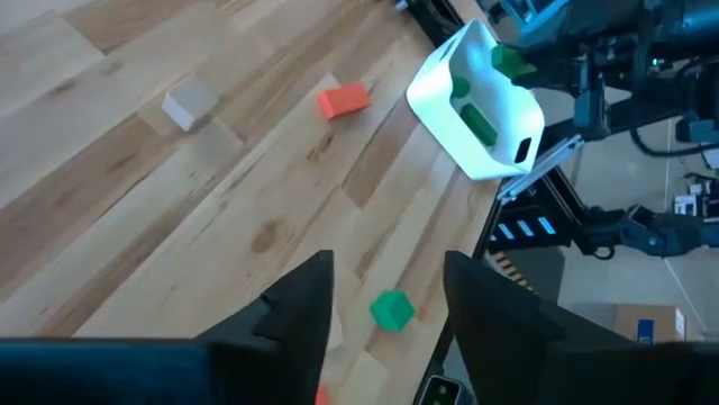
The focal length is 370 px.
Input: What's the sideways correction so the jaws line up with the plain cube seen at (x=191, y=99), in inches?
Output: 6.0 inches left
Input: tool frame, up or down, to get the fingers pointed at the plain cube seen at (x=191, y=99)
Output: up
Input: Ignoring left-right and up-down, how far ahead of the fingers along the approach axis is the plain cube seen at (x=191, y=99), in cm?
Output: 21.4 centimeters
